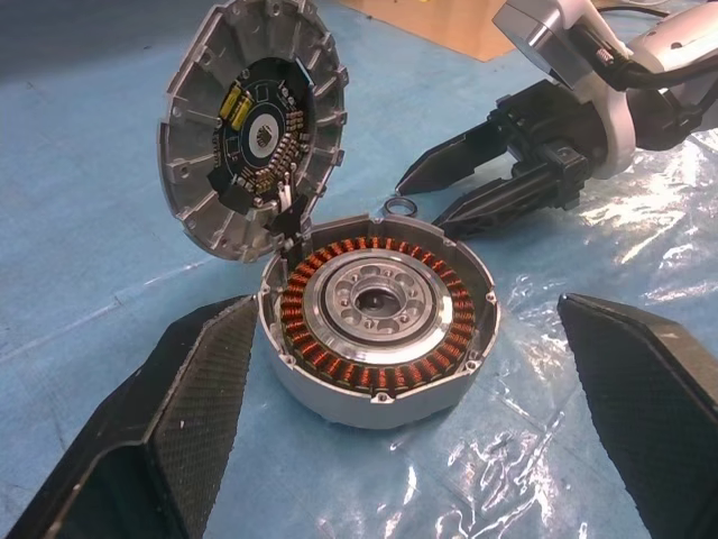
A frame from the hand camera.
Could you tell me how far apart the motor housing seen at (x=380, y=320) and the spot at pixel (x=586, y=107) really are?
(a) 53.6 cm (b) 28.4 cm (c) 15.0 cm (d) 101.3 cm
(c) 15.0 cm
From this vantage point, how far off is the motor housing seen at (x=380, y=320)?
(a) 16.7 cm (b) 36.2 cm
(a) 16.7 cm
What's the z-distance of the spot at pixel (x=138, y=312) from the camera?
(a) 13.0 cm (b) 8.8 cm (c) 5.9 cm (d) 19.4 cm
(d) 19.4 cm
What's the distance between the spot at pixel (x=522, y=37) and the spot at pixel (x=258, y=373)?
(a) 11.8 cm (b) 18.2 cm
(b) 18.2 cm
Checking: how far is the spot at pixel (x=258, y=373) from my camera right now?
(a) 25.1 cm (b) 17.5 cm
(b) 17.5 cm
